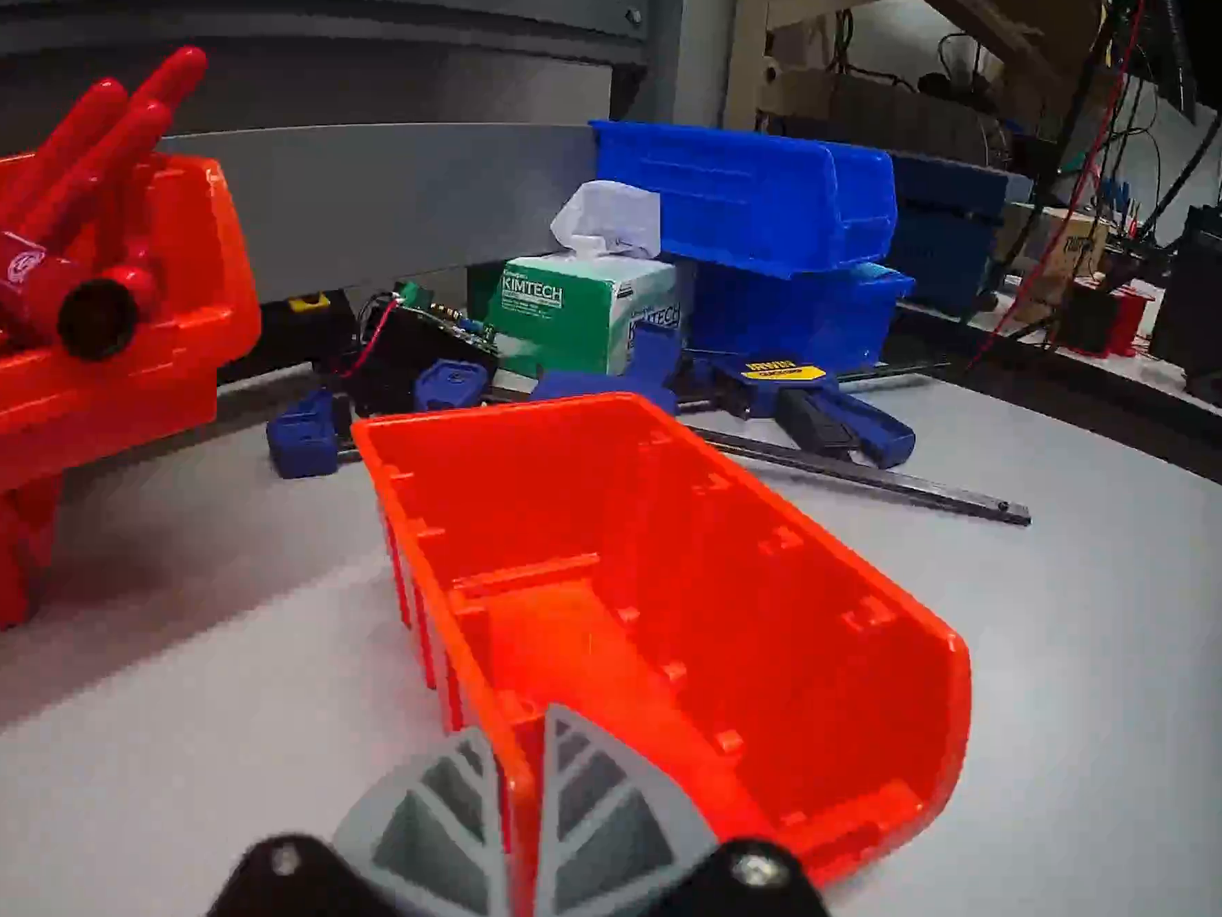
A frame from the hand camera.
Input: Please tell me the depth of the small orange-red ribbed plastic bin near <596, 565> as seen from the camera.
Output: 270 millimetres
Input: What's the overall length of the storage box near <768, 204>?
Output: 163 millimetres
Input: What's the grasp width for the storage box near <768, 204>?
Output: 77 millimetres
